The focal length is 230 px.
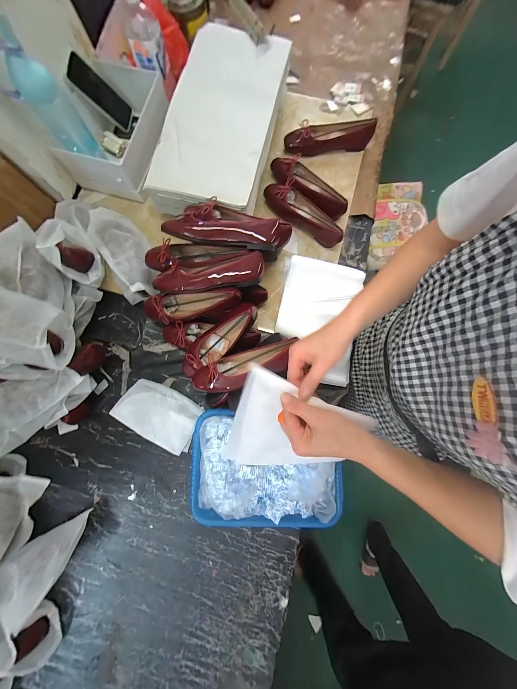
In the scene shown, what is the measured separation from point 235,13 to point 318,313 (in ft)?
3.26

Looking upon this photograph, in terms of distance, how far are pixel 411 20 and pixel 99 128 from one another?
149.3 cm

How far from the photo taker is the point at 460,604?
0.84 m

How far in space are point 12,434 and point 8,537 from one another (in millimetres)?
232

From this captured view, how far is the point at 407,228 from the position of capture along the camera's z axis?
0.89 m

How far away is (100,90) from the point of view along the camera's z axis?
0.62 m

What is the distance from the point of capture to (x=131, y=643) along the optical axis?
525 millimetres

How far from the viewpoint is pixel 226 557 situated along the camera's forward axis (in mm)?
554

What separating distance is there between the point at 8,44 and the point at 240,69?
47.4 cm

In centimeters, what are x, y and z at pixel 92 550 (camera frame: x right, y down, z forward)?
(-40.0, 49.7, 55.8)

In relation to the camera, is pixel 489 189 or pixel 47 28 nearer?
pixel 489 189

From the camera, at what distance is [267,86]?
65.0 cm

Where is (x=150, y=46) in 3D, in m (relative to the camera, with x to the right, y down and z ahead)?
(-0.266, -0.739, 0.574)

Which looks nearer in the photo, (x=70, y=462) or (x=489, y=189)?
(x=489, y=189)

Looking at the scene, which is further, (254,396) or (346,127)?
(346,127)

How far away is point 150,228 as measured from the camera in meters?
0.66

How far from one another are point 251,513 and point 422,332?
50.2 cm

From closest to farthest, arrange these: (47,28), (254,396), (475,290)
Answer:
1. (475,290)
2. (254,396)
3. (47,28)

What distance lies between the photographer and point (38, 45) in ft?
1.68

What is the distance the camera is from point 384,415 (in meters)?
0.46

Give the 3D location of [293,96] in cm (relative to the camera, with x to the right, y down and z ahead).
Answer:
(11.4, -80.0, 74.6)

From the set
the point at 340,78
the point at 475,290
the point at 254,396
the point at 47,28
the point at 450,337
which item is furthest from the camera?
the point at 340,78

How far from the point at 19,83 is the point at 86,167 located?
0.16 m
